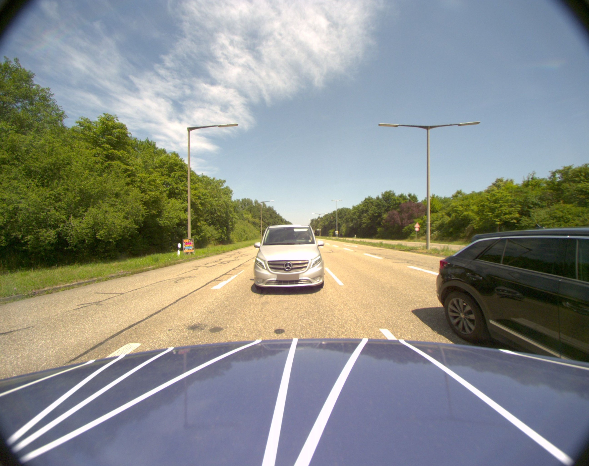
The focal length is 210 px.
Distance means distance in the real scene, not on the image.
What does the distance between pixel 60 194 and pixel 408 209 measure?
49081mm

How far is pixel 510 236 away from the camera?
24.0 meters

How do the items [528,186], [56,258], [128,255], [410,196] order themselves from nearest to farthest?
[56,258]
[128,255]
[528,186]
[410,196]

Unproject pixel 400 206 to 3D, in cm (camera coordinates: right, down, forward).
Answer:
(2313, -642, 4561)

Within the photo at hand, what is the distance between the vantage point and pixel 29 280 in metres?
6.91

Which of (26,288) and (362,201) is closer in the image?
(26,288)

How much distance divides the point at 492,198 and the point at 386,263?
75.1 ft

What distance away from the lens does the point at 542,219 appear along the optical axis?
2051 cm

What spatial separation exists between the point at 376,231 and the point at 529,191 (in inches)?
1560

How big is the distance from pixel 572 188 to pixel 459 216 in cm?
1064

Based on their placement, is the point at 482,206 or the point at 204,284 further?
the point at 482,206

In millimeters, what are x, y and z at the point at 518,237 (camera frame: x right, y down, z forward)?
(24818, 219, 23027)

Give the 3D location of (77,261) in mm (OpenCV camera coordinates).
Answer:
(-12812, 1508, 12149)

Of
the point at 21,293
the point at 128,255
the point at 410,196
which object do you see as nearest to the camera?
the point at 21,293

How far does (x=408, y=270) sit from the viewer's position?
28.7 feet

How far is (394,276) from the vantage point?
297 inches

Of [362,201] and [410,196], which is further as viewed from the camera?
[362,201]

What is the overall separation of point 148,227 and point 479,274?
66.1 ft

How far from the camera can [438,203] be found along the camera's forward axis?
41009mm

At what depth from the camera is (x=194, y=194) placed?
69.1 feet

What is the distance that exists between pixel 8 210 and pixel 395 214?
162ft

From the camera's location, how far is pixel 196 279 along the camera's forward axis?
7949 mm

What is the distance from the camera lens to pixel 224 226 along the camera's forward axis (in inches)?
1273
